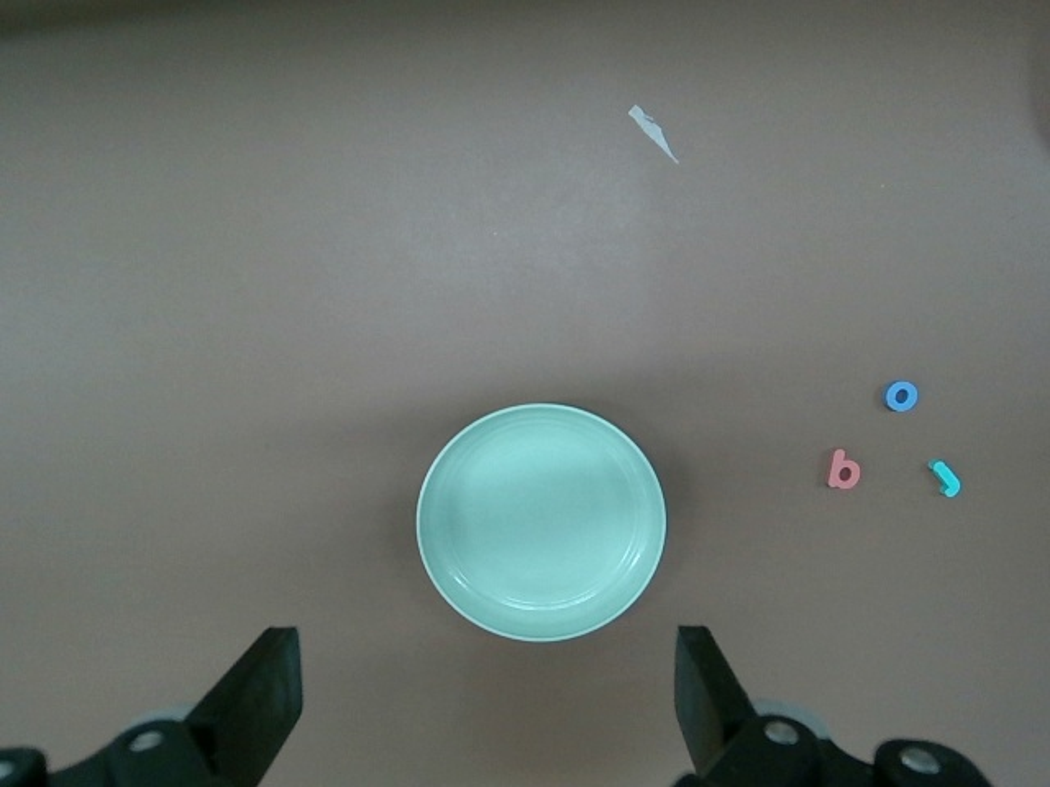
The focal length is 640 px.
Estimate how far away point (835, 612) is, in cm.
54.3
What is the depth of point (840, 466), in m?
0.52
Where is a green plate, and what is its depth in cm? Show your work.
Position in the image: (542, 517)
Opposite edges: (417, 522), (665, 522)
Span in pixels = 665 - 417 = 248 px
Actual span ≈ 19.7 cm
Depth = focal length * actual span / span in pixels = 640 * 19.7 / 248 = 50.8 cm
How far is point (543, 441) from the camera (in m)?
0.51
